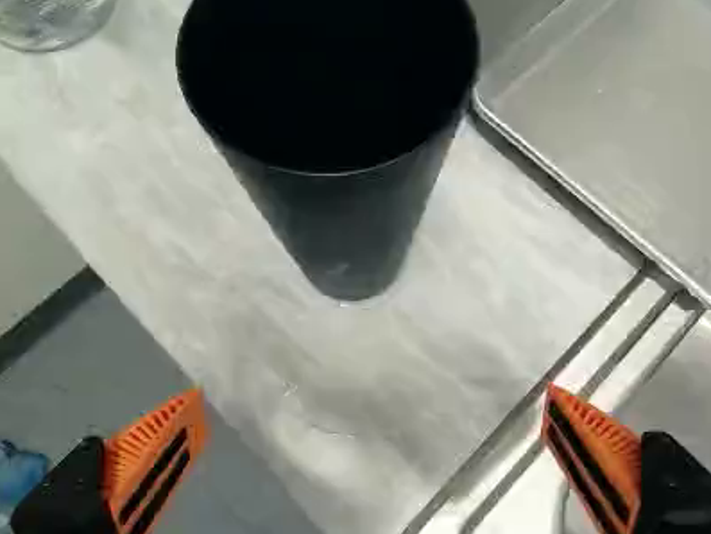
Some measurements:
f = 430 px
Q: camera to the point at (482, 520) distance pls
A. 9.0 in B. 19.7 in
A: A
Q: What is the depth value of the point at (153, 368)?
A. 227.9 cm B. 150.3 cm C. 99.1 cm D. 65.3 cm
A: C
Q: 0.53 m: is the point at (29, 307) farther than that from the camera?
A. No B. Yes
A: B
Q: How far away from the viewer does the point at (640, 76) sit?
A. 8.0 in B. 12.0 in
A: B
